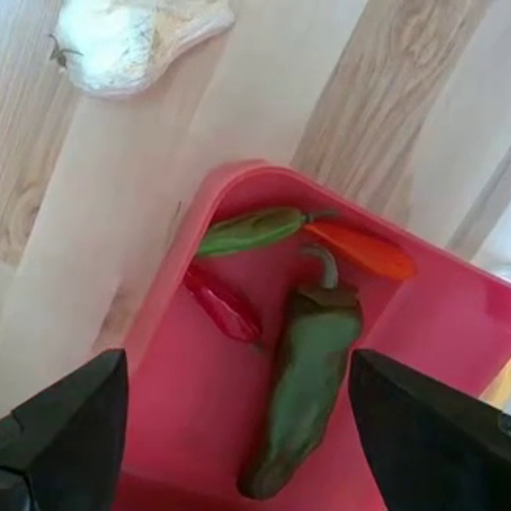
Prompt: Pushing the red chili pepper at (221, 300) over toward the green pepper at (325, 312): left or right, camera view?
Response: Right

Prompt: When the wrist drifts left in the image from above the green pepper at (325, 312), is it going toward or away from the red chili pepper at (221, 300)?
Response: Toward

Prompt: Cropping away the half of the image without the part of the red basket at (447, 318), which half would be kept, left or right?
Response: Right

